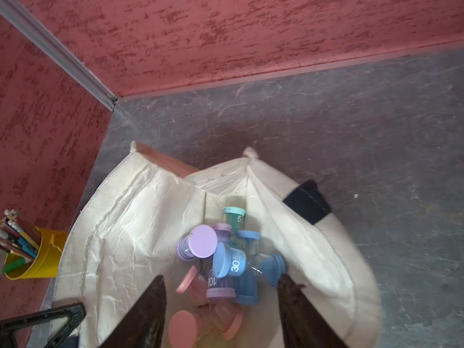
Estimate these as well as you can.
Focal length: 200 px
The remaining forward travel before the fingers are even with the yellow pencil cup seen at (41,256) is 20.7 centimeters.
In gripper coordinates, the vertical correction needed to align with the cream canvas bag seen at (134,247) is 12.8 centimeters down.
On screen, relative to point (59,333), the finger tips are higher.
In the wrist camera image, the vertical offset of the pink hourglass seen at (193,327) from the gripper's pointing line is 19.6 centimeters down.
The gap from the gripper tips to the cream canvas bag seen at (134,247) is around 23.4 centimeters.
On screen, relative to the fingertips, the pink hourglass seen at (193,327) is lower.
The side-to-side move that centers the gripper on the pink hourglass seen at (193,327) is 3.5 centimeters to the left.
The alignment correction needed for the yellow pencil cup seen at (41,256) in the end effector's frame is 33.6 centimeters to the left and 20.7 centimeters down.
